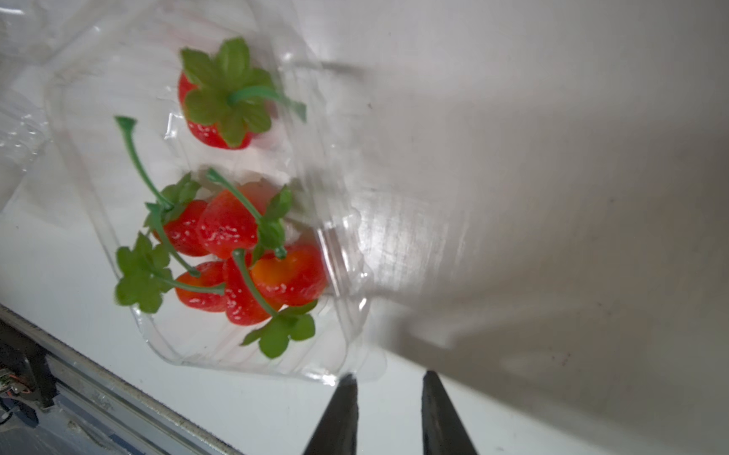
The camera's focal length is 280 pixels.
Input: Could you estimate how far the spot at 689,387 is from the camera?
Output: 0.073 metres, roughly.
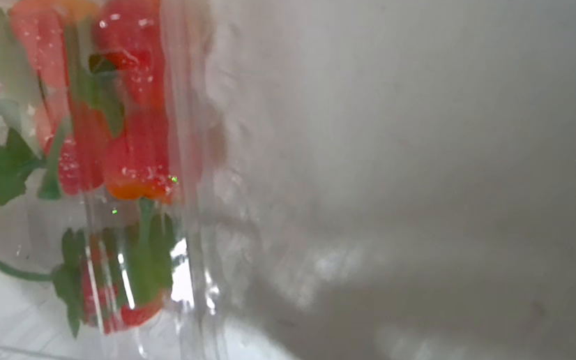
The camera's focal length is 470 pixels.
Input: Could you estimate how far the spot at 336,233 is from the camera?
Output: 0.108 metres, roughly.
